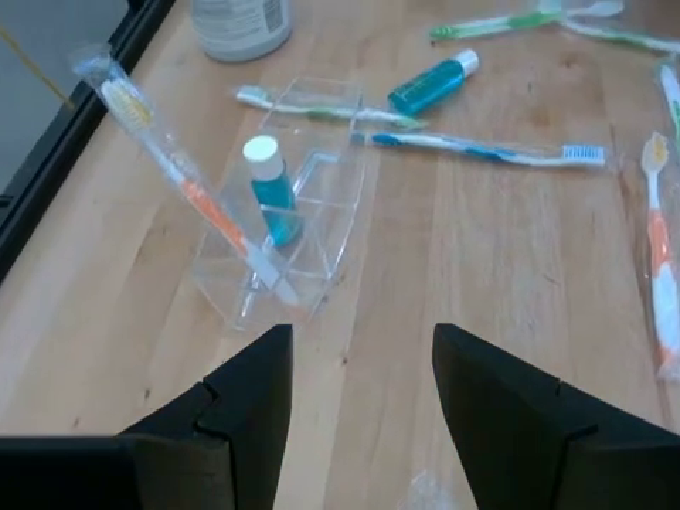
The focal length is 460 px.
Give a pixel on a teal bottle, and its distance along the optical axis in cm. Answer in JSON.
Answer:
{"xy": [269, 187], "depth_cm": 30.1}

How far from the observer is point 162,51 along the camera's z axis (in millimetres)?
520

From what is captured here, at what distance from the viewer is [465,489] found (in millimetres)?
257

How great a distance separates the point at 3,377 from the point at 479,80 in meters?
0.469

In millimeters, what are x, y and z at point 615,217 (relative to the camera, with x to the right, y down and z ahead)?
(199, -27, 341)

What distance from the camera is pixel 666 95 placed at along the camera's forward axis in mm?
399

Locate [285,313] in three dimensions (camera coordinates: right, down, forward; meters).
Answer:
(-0.039, 0.042, 0.327)

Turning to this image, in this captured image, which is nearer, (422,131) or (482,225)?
(482,225)

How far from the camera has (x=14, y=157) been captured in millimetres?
1737

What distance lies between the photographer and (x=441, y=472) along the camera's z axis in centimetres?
26.2

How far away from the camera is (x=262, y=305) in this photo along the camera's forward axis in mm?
332

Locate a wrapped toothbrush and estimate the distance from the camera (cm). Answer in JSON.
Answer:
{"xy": [180, 176], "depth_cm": 26.6}

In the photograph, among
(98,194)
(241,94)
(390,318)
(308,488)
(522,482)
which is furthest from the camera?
(241,94)

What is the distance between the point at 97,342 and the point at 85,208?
0.137 meters

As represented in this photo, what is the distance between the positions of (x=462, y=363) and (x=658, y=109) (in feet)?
1.355

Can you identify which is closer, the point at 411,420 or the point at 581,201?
the point at 411,420

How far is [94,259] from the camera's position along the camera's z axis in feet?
1.212

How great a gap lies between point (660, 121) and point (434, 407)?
12.05 inches

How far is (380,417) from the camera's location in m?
0.282
